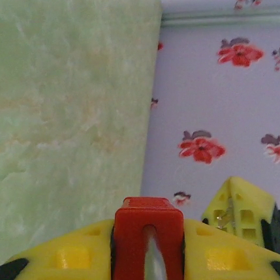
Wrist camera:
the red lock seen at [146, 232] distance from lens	7.6 cm.
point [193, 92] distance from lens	69.6 cm.
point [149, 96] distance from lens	64.1 cm.
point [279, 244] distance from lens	18.8 cm.
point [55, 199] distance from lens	29.1 cm.
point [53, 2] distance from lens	26.1 cm.
